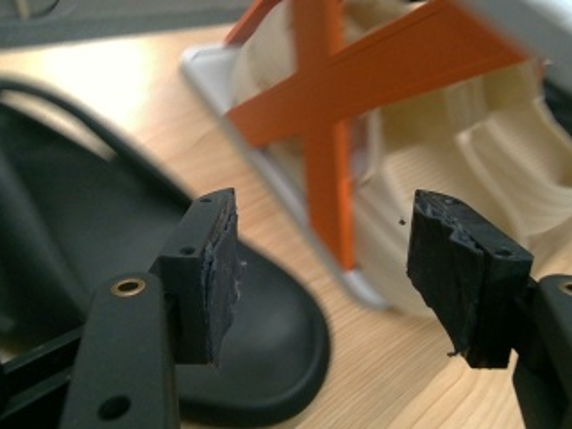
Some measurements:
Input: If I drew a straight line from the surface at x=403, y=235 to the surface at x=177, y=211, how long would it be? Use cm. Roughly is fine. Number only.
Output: 12
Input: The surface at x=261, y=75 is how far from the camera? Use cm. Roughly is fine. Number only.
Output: 26
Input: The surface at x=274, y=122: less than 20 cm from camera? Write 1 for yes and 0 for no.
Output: 0
